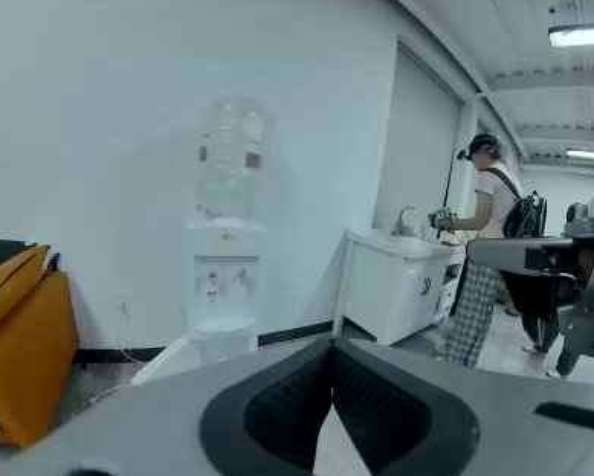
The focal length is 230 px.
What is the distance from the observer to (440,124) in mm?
2034

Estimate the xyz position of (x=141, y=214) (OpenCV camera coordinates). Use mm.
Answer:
(-724, -103, 984)

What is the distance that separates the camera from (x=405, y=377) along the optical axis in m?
0.069

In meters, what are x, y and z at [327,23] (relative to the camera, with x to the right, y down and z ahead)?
(0.152, -1.352, 1.113)

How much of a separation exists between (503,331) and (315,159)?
96.85 inches

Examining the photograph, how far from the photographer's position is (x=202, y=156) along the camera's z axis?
0.815 meters

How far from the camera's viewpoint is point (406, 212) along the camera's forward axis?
1693 millimetres

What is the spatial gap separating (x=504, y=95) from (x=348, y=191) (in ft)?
8.805

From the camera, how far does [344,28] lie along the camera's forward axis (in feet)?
3.820

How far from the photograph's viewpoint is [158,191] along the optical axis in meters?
0.996

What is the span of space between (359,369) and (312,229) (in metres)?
1.337

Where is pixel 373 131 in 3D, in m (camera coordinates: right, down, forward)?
(0.523, -0.747, 1.458)

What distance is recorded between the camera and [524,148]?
9.735ft

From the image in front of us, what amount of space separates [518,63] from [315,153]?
2606 millimetres

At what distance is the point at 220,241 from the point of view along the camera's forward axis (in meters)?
0.809

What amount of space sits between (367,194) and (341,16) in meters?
1.262

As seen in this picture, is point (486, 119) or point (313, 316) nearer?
point (313, 316)

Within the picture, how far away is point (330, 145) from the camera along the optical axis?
4.384 ft

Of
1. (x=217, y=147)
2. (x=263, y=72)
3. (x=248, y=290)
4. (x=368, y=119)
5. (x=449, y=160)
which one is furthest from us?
(x=449, y=160)

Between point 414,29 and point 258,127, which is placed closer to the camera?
point 258,127

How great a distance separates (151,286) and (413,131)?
7.541 ft

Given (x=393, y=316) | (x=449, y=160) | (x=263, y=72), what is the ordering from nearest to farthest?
1. (x=263, y=72)
2. (x=393, y=316)
3. (x=449, y=160)

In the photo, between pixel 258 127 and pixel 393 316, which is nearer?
pixel 258 127
